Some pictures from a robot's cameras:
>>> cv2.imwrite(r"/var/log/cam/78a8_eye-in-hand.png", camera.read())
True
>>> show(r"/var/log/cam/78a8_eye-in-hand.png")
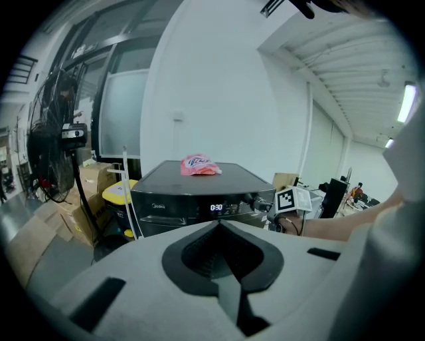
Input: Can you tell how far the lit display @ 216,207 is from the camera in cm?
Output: About 34 centimeters.
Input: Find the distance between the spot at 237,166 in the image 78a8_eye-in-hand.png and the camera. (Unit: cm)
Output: 78 centimeters.
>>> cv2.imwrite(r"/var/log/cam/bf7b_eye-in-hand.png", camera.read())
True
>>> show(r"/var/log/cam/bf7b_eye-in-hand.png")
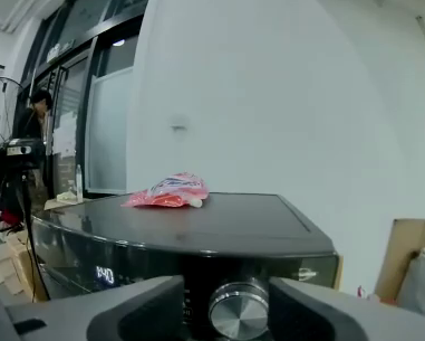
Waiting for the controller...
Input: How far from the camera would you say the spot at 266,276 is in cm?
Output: 14 centimeters, roughly.
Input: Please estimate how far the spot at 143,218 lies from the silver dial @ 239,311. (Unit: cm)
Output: Around 22 centimeters, point to point.
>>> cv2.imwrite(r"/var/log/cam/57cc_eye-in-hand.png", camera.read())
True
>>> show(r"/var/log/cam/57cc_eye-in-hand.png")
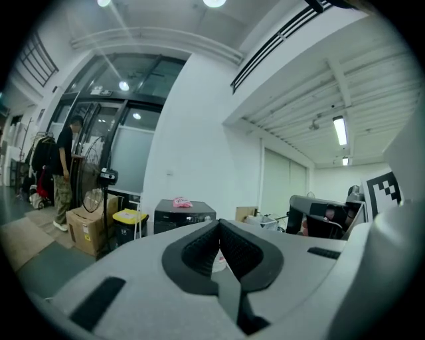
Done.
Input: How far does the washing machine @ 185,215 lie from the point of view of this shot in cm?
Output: Estimated at 84 centimeters.
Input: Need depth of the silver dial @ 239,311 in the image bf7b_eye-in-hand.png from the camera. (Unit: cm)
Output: Roughly 12 centimeters.
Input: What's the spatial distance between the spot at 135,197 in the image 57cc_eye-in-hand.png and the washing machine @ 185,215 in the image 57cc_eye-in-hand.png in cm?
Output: About 134 centimeters.
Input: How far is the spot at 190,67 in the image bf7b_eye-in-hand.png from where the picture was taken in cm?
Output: Roughly 98 centimeters from the viewpoint.
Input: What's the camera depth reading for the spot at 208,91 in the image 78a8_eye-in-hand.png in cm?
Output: It's 84 centimeters away.
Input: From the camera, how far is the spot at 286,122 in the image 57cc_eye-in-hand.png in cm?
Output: It's 191 centimeters away.
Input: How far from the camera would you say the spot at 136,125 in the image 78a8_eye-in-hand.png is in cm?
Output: That's 102 centimeters.
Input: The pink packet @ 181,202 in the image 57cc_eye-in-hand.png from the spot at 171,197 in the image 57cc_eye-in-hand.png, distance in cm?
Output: It comes to 53 centimeters.
